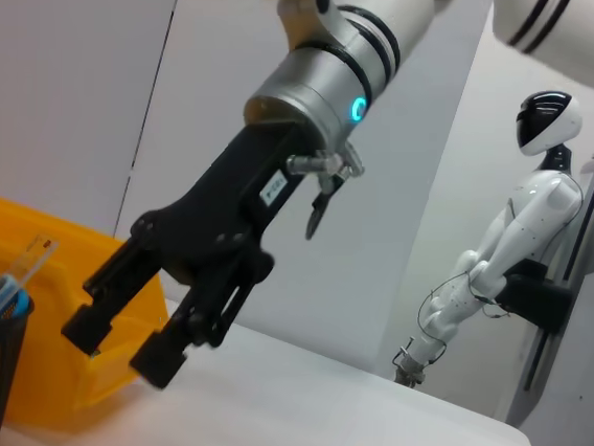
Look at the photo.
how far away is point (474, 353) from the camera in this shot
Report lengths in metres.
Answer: 2.571
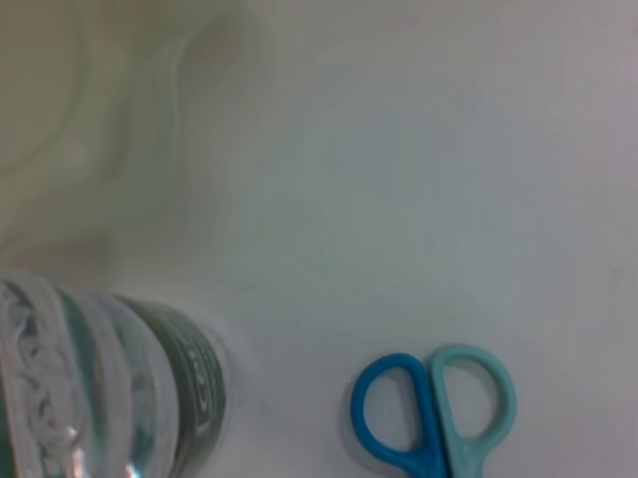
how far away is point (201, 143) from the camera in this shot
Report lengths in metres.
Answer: 0.221
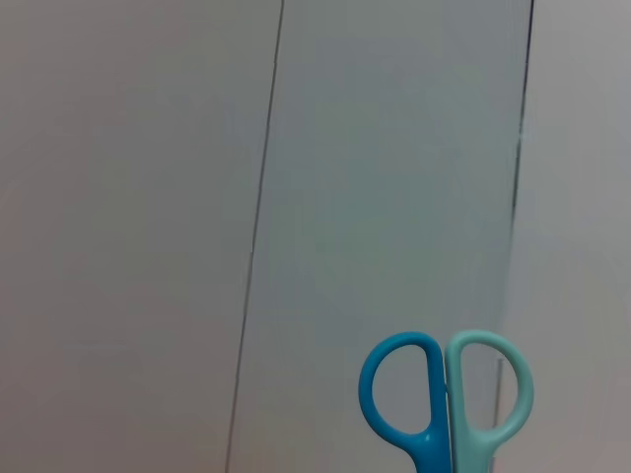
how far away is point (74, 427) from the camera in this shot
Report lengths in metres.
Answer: 0.301
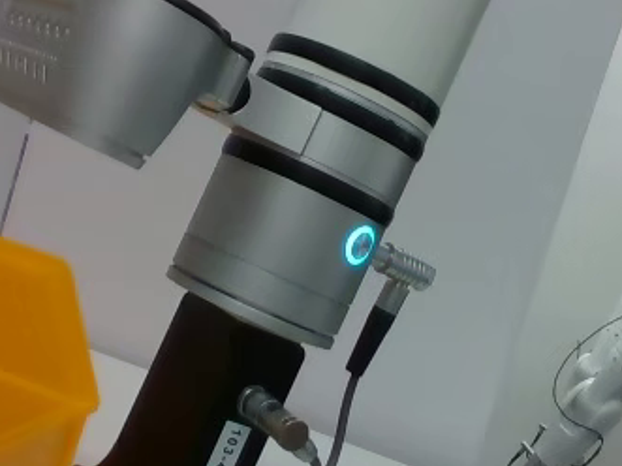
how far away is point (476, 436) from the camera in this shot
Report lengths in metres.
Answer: 0.820
